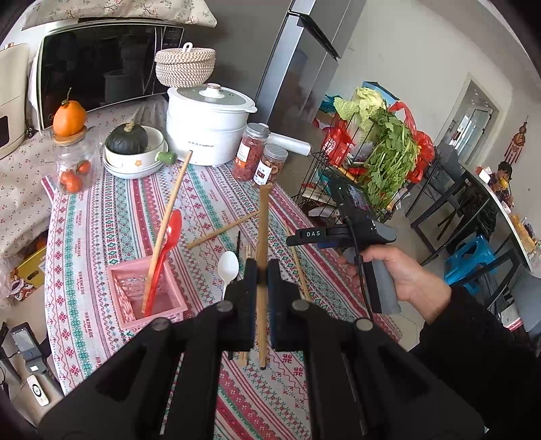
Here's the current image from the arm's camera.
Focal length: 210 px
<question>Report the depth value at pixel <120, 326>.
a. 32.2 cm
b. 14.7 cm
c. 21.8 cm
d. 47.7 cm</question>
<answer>b</answer>
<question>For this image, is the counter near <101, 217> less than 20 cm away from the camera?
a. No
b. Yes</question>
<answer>a</answer>
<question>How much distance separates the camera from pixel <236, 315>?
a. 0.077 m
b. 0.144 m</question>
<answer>a</answer>
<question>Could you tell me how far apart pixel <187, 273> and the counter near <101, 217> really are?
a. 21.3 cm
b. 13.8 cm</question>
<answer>a</answer>
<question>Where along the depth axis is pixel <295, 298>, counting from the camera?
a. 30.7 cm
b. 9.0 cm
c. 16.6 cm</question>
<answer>b</answer>
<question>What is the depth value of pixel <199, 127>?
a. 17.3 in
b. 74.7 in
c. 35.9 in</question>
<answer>a</answer>
